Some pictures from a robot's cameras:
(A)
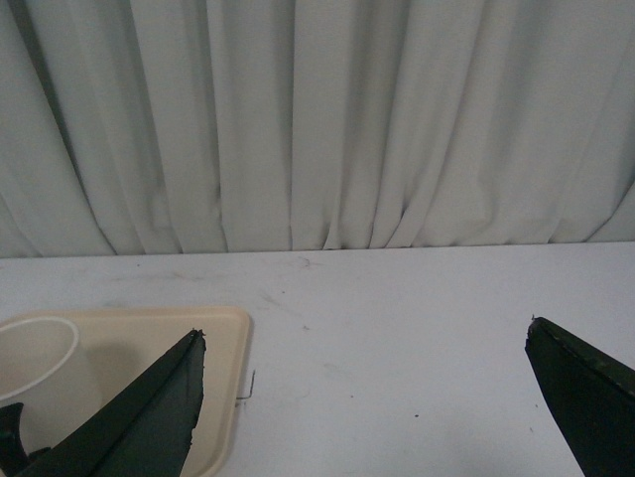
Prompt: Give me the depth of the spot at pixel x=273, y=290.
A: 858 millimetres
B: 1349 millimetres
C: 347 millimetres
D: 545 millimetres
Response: D

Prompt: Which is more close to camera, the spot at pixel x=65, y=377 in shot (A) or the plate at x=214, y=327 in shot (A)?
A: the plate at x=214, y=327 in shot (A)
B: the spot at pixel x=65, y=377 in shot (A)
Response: B

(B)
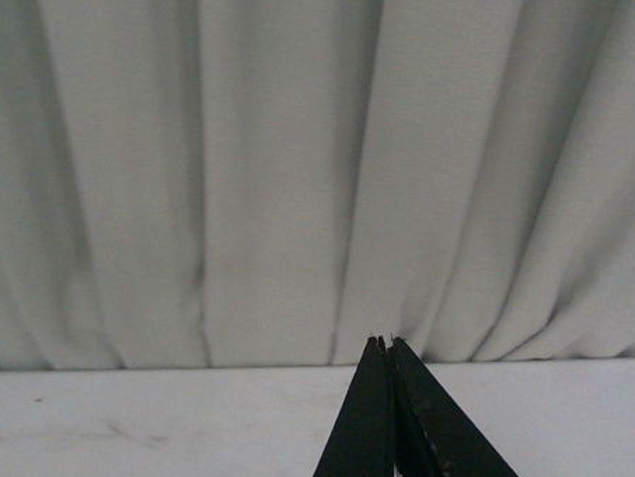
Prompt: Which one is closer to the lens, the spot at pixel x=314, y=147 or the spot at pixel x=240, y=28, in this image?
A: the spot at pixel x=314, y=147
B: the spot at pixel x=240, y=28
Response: B

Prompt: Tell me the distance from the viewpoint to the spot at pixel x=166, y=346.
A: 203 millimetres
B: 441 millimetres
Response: B

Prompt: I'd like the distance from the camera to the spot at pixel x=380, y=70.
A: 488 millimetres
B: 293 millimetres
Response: B

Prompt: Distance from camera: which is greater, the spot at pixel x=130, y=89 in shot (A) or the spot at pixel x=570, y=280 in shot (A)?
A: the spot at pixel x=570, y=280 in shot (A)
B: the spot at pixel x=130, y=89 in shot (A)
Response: A

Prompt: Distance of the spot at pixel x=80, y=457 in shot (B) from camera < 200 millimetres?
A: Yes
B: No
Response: B

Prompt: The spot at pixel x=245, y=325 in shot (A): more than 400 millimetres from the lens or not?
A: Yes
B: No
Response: A

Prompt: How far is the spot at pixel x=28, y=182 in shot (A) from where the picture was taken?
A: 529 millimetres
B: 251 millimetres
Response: A

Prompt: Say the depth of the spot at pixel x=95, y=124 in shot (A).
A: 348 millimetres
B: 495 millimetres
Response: B

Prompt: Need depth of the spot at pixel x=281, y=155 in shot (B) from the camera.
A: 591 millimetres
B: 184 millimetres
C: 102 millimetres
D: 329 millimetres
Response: D

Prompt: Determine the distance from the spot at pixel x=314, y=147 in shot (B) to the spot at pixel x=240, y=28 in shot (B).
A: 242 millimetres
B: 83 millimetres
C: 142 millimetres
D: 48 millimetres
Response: B

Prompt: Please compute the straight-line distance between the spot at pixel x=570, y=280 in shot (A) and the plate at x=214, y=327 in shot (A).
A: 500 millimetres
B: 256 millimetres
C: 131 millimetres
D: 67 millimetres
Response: A

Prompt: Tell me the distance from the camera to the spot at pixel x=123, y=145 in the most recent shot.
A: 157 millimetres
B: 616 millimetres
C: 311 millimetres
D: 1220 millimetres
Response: C

